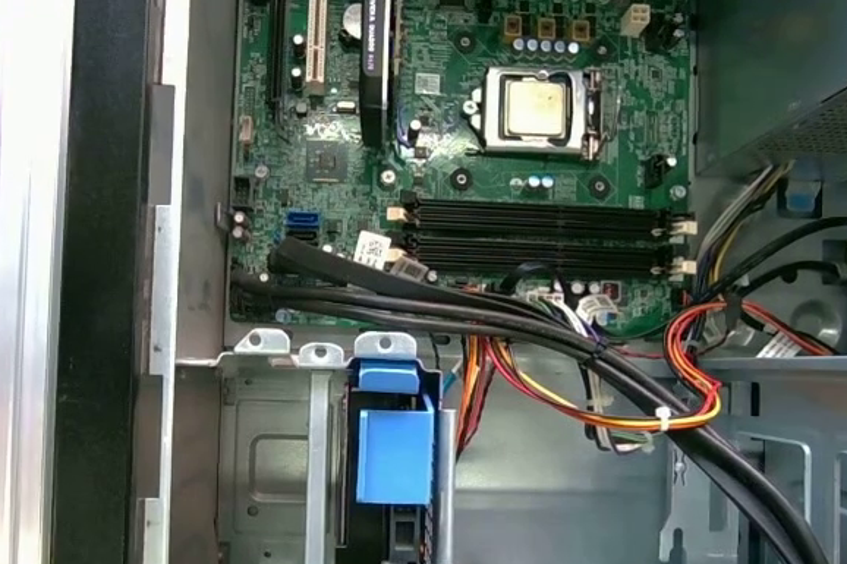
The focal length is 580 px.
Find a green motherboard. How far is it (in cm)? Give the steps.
Pixel: (302, 158)
Edges: (235, 132), (689, 132)
Size in the image = 689 - 235 = 454 px
Actual size ≈ 24.6 cm
Distance from the camera = focal length · actual size / size in the image = 580 · 24.6 / 454 = 31.4 cm
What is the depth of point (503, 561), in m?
0.320
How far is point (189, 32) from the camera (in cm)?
15.6
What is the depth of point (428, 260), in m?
0.299
